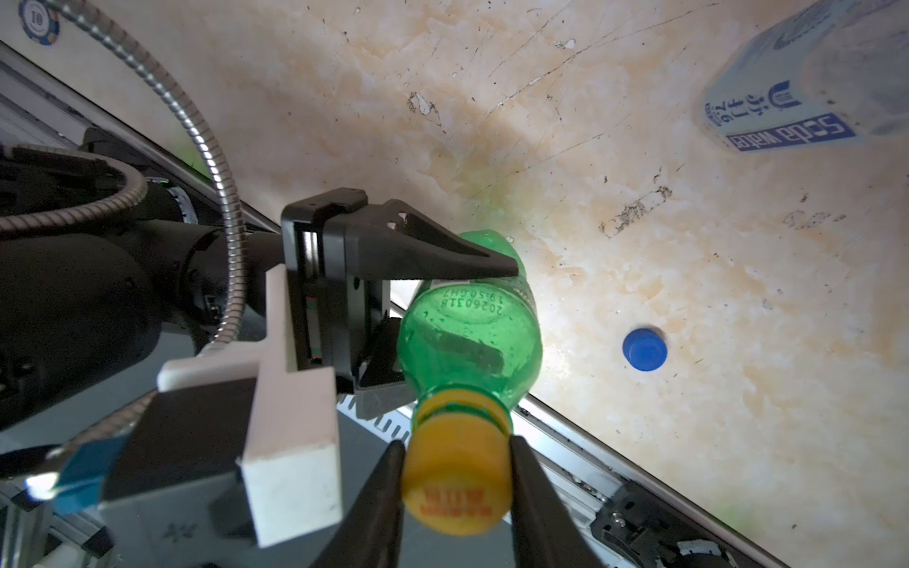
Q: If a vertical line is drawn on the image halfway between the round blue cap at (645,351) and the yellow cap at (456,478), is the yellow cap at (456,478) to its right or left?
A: left
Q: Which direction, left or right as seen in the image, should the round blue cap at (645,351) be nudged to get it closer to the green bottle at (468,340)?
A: left
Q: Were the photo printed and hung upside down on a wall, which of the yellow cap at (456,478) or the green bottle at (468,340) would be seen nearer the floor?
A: the green bottle
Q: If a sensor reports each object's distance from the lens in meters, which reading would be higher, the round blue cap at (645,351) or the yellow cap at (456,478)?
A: the round blue cap
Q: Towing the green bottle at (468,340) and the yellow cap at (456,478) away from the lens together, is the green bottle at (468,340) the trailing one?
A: no
